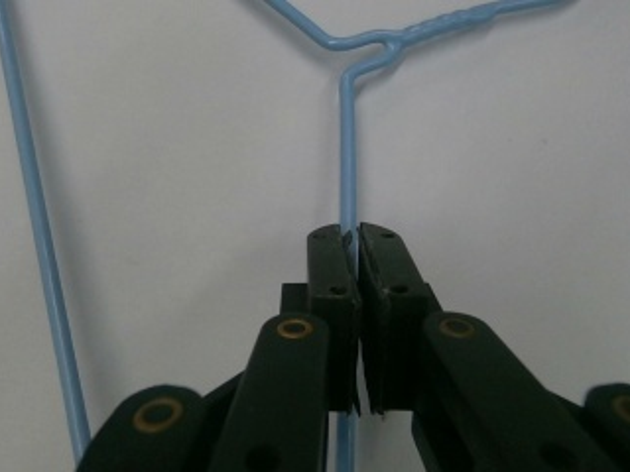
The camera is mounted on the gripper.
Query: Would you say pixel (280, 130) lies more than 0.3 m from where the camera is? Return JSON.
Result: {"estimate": false}
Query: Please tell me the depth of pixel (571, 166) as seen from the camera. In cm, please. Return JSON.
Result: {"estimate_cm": 12.4}
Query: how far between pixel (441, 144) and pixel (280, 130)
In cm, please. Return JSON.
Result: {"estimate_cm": 4.9}
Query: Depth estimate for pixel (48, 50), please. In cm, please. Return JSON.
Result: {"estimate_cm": 14.3}
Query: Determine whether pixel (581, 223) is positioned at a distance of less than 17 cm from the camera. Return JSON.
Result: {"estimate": true}
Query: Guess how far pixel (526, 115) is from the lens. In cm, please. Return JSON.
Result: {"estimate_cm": 12.9}
